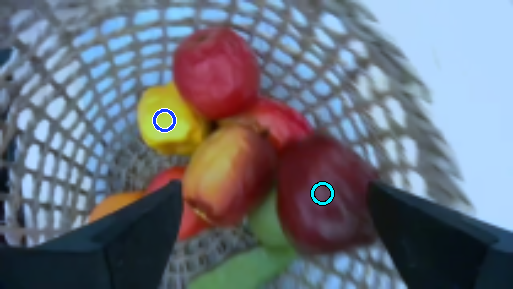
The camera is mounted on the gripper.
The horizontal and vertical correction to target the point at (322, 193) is 2 centimeters right and 1 centimeter down.
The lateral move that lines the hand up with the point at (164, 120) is 10 centimeters left.
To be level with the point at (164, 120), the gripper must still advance 15 centimeters.
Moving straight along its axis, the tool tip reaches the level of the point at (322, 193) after 2 centimeters.
